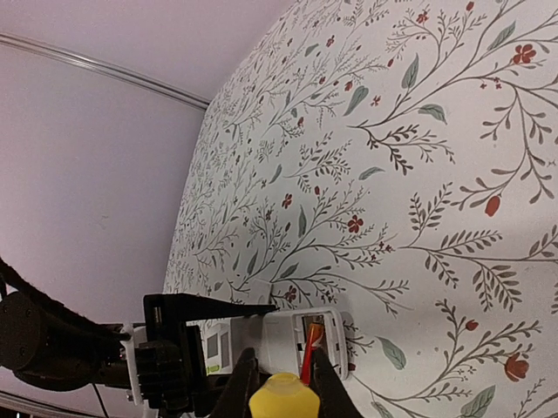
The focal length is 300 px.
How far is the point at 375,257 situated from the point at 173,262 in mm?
619

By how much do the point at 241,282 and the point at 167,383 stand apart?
21.9 cm

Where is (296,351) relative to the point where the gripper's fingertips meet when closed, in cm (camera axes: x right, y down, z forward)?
(1.1, 5.2, 10.6)

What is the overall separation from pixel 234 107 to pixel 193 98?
0.393m

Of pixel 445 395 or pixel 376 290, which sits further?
pixel 376 290

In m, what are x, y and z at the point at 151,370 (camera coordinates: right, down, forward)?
(-0.066, 0.083, 0.127)

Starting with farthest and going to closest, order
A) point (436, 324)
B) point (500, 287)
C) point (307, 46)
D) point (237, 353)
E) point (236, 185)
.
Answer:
point (236, 185)
point (307, 46)
point (237, 353)
point (436, 324)
point (500, 287)

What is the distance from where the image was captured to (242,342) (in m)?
0.257

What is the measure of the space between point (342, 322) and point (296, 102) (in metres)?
0.263

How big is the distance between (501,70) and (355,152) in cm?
12.9

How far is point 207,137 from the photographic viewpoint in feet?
2.411

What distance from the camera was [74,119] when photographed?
702 mm

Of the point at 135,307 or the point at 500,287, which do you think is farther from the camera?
the point at 135,307

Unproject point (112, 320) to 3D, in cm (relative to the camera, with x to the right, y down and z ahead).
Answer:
(-45.1, 30.6, 67.7)

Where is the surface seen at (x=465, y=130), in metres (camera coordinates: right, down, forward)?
(0.108, -0.045, 0.147)

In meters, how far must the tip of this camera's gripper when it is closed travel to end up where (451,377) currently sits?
0.093

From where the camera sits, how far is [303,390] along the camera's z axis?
67 mm

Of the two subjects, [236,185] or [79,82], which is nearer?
[236,185]

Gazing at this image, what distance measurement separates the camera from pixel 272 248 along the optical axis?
30.0cm

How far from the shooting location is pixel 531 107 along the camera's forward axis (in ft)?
0.363

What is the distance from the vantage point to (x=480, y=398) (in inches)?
3.83

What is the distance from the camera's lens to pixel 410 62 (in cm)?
19.7

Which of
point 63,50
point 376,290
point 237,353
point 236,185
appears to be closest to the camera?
point 376,290

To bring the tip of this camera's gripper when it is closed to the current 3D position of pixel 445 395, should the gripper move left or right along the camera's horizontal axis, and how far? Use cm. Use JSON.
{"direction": "right", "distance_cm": 8.2}

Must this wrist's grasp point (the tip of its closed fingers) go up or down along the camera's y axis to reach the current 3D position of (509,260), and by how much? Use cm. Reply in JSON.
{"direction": "up", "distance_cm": 2.7}

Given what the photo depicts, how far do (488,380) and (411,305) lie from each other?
2.47 inches

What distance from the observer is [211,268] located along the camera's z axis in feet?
1.446
